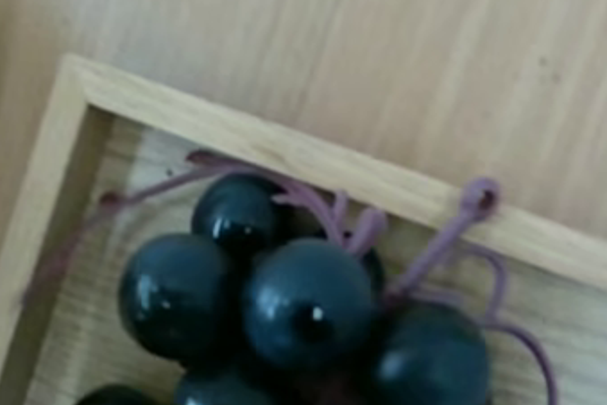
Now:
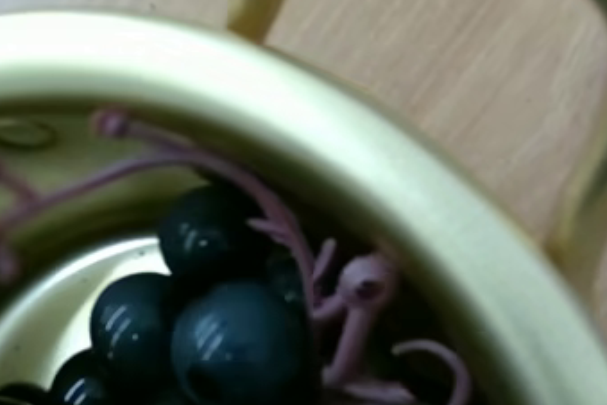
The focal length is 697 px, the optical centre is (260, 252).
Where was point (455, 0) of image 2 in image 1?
out of view
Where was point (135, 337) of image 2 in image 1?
moved
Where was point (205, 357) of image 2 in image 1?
moved
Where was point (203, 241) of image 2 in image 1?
moved
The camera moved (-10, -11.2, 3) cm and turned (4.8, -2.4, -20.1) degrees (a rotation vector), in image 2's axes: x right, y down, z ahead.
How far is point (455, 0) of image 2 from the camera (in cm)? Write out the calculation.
Same point in image 1: out of view, so can't triangulate
Depth ≈ 15.2 cm
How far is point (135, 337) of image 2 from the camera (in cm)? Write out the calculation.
Same point in image 1: it moved, so can't triangulate
Depth ≈ 11.4 cm
